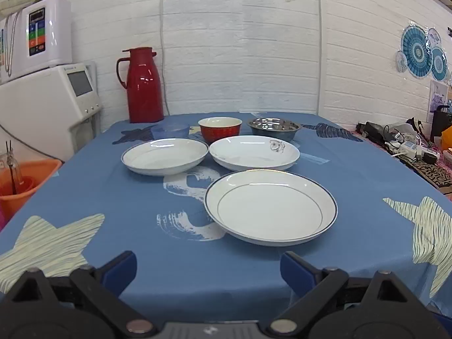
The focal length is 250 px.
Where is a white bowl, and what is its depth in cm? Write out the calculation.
Location: (169, 156)
Edges: (122, 162), (207, 151)
Apparent size = √((207 − 122)² + (162 − 151)²) = 86 px
Actual size ≈ 17.1 cm
Distance = focal length × actual size / apparent size = 250 × 17.1 / 86 = 49.7 cm
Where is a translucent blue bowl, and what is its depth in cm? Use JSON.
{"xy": [158, 134], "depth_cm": 58.4}
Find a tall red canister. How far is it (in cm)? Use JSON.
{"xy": [142, 86], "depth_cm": 81.4}
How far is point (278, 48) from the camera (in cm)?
87.5
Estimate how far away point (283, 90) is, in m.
0.967
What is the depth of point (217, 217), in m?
0.310
